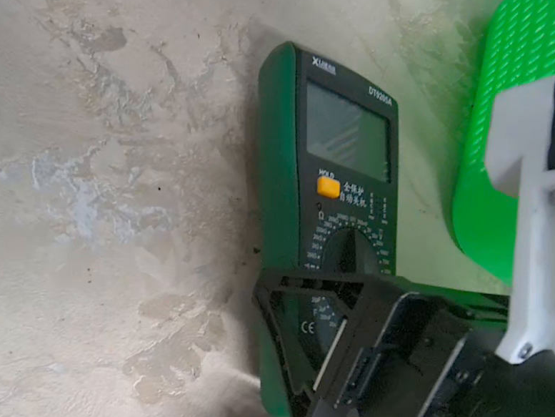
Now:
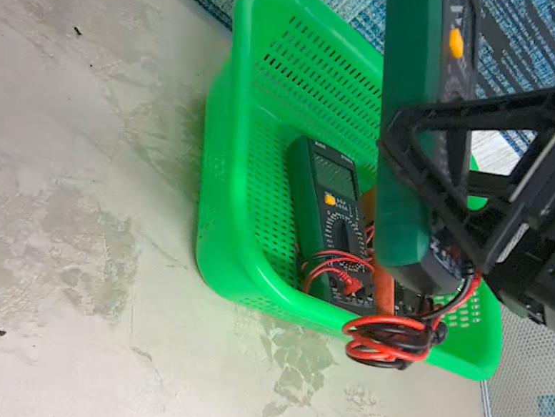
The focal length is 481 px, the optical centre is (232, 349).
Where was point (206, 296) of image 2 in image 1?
[451, 253]
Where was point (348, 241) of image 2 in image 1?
out of view
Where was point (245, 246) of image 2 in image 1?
out of view
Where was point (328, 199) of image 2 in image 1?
out of view
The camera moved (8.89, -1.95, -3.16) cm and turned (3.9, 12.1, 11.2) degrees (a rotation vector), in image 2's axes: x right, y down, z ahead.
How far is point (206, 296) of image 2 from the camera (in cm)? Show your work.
In image 1: (451, 253)
Lens distortion: small, but non-square pixels can throw off triangulation
Depth by eye: about 39.4 cm
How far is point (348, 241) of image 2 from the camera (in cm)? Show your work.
In image 1: out of view, so can't triangulate
Depth by eye: about 46.2 cm
